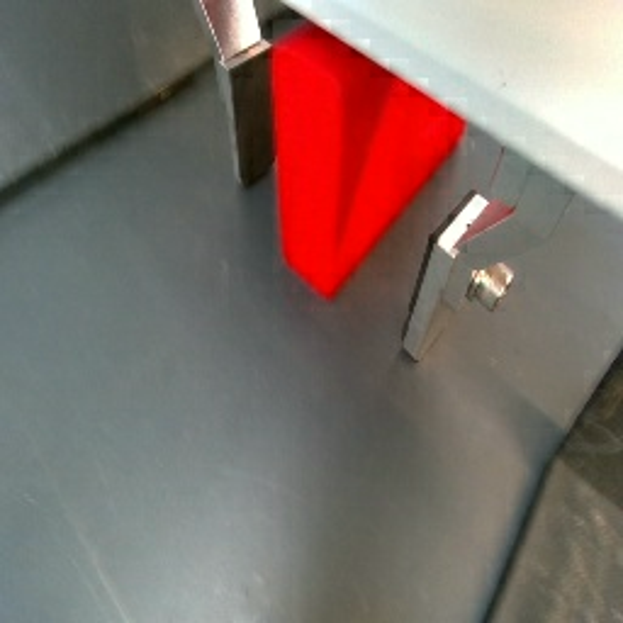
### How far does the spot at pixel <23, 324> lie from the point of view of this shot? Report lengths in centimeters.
~13.7 centimeters

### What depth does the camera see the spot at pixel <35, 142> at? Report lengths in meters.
~0.164 meters

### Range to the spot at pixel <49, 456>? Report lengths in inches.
~4.5 inches

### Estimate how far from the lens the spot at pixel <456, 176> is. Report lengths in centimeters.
~17.2 centimeters

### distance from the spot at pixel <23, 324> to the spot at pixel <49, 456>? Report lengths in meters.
~0.044 meters

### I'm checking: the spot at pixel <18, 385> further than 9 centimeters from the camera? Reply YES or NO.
YES

